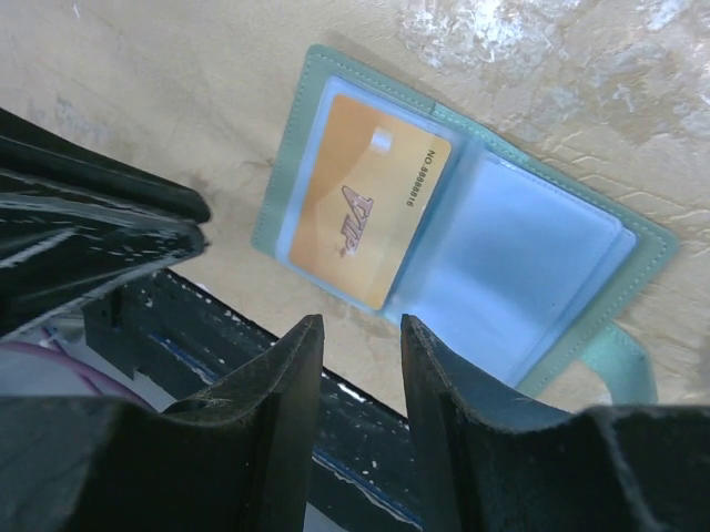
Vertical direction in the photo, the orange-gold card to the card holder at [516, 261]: down.
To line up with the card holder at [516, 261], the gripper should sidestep right.
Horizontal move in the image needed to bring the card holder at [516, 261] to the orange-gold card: left.
